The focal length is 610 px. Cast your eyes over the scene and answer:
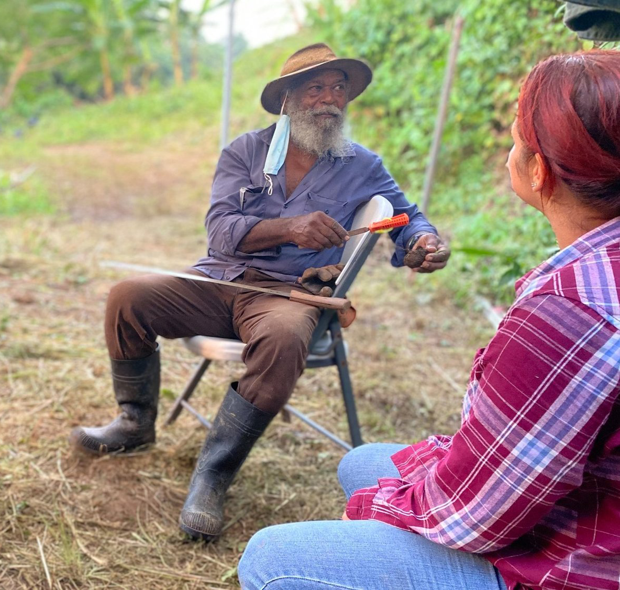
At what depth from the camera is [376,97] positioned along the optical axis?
7715 mm

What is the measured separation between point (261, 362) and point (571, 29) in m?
1.61

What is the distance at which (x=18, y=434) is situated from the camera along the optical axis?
2.68 metres

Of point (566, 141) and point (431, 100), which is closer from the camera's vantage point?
point (566, 141)

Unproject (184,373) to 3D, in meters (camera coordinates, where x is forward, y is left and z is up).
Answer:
(3.51, 0.72, -0.45)

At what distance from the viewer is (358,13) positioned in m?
8.60

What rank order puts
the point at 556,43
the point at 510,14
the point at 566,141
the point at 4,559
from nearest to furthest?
1. the point at 566,141
2. the point at 4,559
3. the point at 556,43
4. the point at 510,14

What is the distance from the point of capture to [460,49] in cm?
645

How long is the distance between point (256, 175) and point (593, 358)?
4.76ft

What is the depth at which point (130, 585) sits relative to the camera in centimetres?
194

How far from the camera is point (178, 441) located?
273 centimetres

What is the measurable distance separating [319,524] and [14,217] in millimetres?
6703

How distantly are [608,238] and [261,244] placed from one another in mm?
1228

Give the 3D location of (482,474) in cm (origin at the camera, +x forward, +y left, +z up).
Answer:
(109, -31, -32)

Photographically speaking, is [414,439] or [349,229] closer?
[349,229]

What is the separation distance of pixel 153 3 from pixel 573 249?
68.6 ft

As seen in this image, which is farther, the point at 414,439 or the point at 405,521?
the point at 414,439

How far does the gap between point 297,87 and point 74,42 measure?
2151 centimetres

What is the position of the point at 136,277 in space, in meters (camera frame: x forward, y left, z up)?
(2.18, 0.62, 0.06)

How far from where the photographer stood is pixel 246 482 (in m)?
2.52

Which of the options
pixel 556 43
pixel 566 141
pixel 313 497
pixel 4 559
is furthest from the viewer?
pixel 556 43

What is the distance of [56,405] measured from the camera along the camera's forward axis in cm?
294

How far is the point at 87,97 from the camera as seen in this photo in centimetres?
2298
